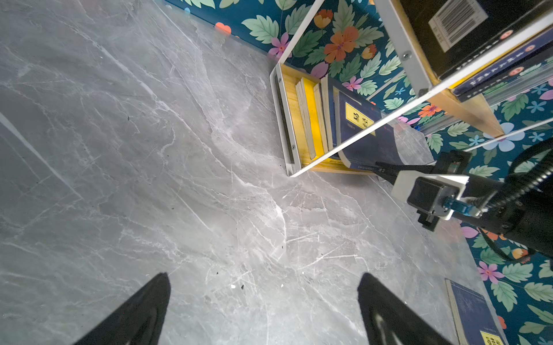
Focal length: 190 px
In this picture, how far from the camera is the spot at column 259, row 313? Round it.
It's 23 cm away.
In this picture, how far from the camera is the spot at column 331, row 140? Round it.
It's 31 cm away.
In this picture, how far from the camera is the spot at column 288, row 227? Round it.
It's 29 cm away.
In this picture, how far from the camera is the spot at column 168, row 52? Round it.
It's 29 cm away.
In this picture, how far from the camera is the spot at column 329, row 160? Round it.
It's 33 cm away.
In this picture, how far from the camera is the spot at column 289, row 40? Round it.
It's 43 cm away.
